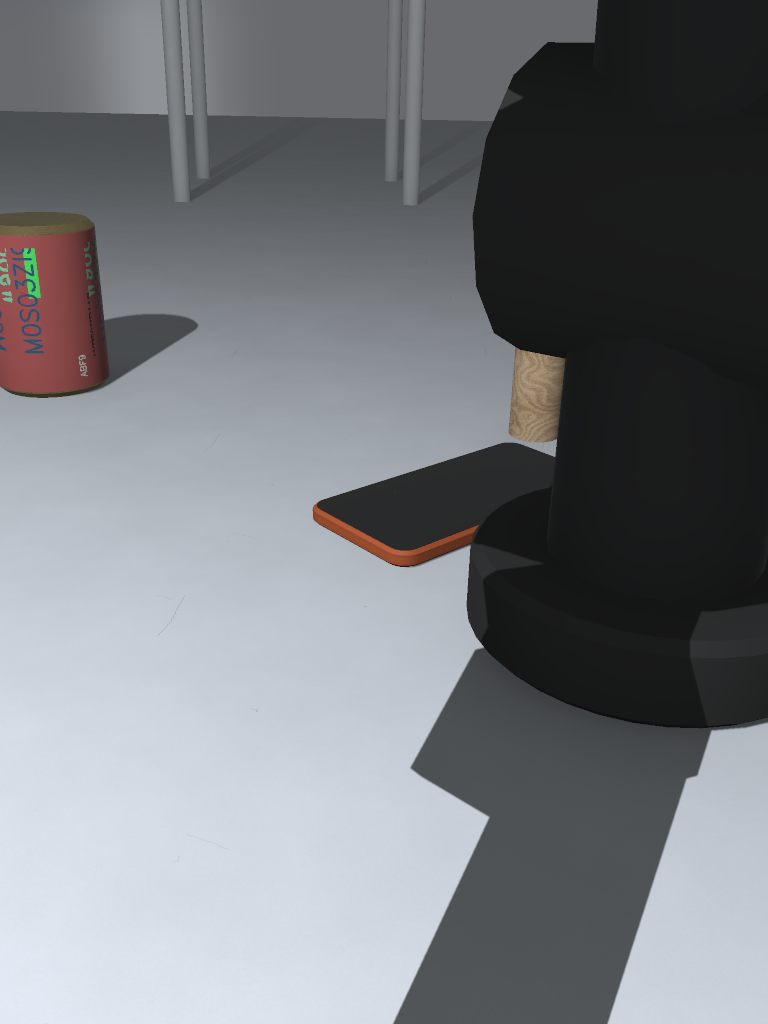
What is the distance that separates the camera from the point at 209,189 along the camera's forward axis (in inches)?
68.45

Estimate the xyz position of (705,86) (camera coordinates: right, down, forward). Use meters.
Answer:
(0.090, -0.119, 0.266)

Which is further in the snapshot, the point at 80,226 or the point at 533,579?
the point at 80,226

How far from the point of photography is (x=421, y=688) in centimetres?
34.2

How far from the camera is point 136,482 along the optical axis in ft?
1.661

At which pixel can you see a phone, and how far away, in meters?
(434, 503), 0.470 meters

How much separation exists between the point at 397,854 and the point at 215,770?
2.61 inches

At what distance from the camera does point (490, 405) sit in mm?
638

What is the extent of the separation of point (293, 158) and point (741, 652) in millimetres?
2307

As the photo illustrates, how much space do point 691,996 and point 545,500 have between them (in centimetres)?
21.8

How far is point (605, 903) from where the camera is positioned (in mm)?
255

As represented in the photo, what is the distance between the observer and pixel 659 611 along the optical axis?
1.072 ft

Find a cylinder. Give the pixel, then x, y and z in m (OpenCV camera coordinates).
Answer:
(536, 396), at (0.090, -0.068, 0.564)

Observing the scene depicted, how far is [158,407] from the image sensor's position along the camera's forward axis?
0.619 metres

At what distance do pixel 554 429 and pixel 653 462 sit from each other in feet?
0.862

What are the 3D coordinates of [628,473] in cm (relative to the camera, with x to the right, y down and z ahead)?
(8.2, -1.3, 32.0)

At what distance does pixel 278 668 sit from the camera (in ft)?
1.155

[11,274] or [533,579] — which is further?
[11,274]

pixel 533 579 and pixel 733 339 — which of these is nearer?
pixel 733 339
